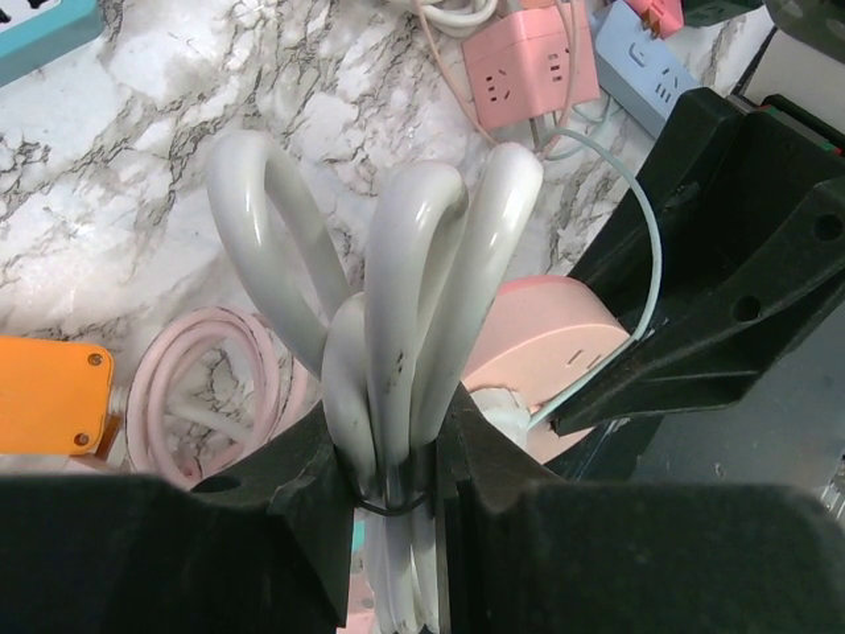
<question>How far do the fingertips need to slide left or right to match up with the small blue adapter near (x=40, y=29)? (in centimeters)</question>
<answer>It comes to 15.7 cm to the left.</answer>
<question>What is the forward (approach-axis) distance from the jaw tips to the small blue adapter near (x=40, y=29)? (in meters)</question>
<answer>0.153 m in the pointing direction.</answer>
